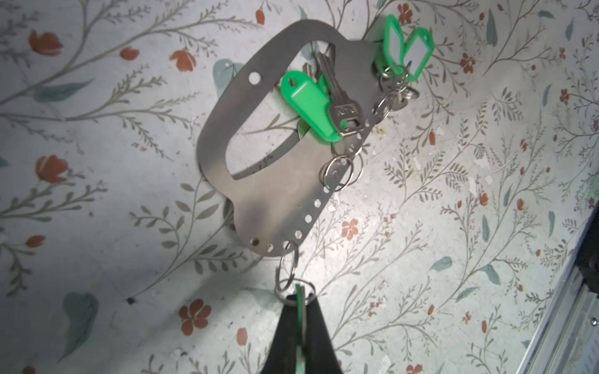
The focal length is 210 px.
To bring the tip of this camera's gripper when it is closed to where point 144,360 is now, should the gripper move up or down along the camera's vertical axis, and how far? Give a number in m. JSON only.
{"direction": "down", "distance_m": 0.031}

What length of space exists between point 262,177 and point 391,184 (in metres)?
0.097

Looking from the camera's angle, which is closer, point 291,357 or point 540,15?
point 291,357

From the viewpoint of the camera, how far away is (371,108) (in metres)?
0.148

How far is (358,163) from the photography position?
5.89 inches

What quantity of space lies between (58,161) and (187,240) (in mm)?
65

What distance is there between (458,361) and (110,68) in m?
0.311

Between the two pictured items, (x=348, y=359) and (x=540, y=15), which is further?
(x=540, y=15)

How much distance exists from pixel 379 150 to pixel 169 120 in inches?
5.34

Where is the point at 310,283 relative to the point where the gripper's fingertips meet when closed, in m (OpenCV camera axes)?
(0.008, 0.008, 0.042)

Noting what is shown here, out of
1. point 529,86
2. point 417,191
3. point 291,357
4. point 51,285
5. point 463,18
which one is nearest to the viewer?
point 291,357

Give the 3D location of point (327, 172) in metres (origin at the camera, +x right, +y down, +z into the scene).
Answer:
(0.018, -0.009, 0.136)

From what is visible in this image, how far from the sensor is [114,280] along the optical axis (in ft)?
0.335

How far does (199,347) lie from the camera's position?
0.114 meters

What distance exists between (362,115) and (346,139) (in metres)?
0.017

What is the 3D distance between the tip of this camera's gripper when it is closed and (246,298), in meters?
0.043

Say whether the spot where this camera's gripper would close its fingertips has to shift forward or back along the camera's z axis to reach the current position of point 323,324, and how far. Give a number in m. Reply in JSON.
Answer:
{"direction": "back", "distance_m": 0.018}

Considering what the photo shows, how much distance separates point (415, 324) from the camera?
0.165 metres

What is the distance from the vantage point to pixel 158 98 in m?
0.109

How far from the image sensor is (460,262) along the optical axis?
0.183 meters

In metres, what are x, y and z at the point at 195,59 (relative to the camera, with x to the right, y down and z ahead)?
(-0.057, -0.066, 0.115)

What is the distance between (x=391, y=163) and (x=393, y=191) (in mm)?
20

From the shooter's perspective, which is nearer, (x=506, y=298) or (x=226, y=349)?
(x=226, y=349)

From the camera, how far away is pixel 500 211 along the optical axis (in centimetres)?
20.2

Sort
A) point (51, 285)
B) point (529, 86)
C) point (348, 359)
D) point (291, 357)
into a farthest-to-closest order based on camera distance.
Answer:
point (529, 86)
point (348, 359)
point (51, 285)
point (291, 357)

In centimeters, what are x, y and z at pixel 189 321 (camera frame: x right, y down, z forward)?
(-5.9, 6.7, 11.3)

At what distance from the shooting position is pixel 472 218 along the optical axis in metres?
0.189
